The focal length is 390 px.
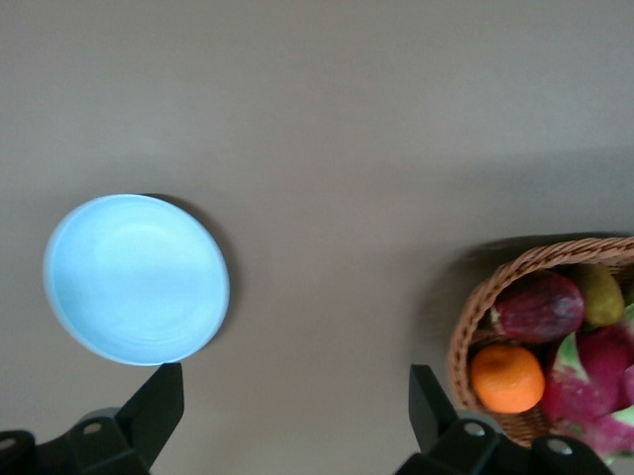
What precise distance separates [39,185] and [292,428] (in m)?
0.412

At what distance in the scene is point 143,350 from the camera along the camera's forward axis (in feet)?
1.460

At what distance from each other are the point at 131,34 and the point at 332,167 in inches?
9.60

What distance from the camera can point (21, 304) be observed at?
448 millimetres

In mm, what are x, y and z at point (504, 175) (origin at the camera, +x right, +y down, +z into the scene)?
(201, -72, 417)

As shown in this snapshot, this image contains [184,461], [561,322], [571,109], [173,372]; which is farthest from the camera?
[184,461]

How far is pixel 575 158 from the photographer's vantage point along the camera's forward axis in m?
0.413

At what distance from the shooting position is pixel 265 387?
473mm

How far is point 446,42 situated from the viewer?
38.7 centimetres

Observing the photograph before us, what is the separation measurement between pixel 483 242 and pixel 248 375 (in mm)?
321

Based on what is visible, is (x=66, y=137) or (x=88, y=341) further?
(x=88, y=341)

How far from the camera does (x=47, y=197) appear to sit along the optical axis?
42.1 centimetres

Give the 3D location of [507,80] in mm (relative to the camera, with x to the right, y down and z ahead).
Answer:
(194, -167, 395)

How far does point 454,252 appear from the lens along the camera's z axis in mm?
436

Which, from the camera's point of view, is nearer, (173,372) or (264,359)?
(173,372)

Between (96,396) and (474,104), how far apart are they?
0.560 m

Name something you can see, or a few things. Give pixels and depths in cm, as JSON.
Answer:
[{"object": "blue plate", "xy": [136, 279], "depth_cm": 43.7}, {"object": "apple", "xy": [538, 307], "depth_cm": 37.2}]

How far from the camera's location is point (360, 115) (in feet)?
1.320
